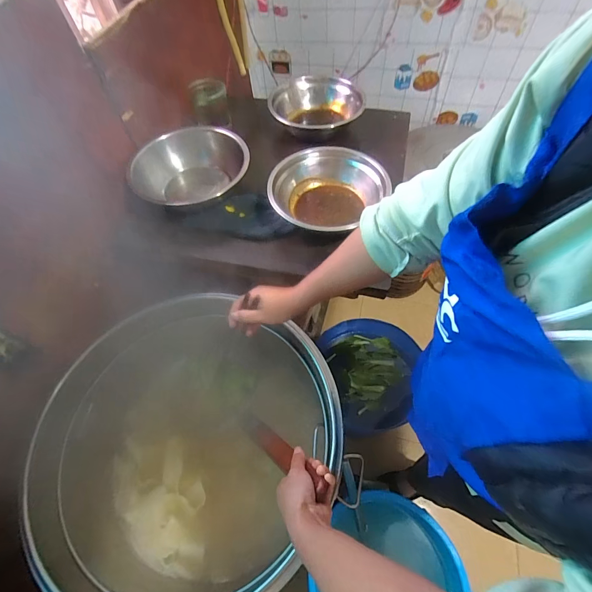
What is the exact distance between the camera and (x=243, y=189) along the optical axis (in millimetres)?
900

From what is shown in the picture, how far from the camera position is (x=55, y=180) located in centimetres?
64.0

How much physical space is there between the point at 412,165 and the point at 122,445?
134.6 cm

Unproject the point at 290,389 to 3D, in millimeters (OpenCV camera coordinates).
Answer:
(-13, 226, 807)

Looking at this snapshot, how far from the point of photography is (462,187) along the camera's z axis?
30.1 cm

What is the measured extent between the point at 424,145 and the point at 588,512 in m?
1.431

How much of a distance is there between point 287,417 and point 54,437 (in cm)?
48.1

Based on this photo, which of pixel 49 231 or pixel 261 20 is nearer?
pixel 49 231

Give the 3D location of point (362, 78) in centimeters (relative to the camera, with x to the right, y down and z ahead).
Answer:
(26.2, -85.0, 130.1)

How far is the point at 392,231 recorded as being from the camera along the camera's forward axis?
0.397m

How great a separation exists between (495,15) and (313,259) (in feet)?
3.509

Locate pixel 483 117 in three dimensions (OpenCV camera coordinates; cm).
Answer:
(74.3, -70.8, 131.8)

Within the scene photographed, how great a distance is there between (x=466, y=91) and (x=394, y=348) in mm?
1006

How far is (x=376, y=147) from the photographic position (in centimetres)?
84.8

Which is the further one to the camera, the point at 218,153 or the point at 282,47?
the point at 282,47

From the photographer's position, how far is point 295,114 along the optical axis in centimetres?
93.3

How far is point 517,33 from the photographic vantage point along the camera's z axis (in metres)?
1.063

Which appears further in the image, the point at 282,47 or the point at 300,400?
the point at 282,47

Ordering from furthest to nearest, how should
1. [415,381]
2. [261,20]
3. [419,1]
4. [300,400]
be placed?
[261,20] > [419,1] > [300,400] > [415,381]

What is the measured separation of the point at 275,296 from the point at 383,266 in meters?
0.181

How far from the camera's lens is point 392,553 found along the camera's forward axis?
0.924 metres

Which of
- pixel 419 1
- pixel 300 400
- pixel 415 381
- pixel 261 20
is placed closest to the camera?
pixel 415 381

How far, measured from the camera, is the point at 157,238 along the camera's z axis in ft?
2.340
